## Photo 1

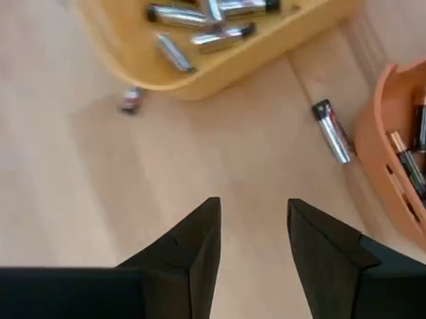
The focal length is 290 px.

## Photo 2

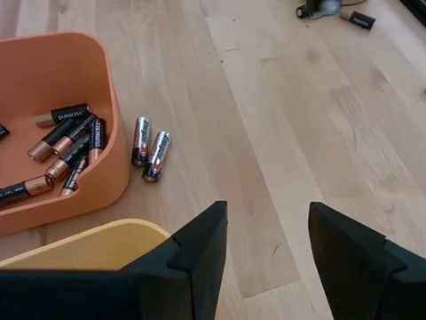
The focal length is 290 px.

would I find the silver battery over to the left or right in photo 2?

left

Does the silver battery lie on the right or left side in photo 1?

right

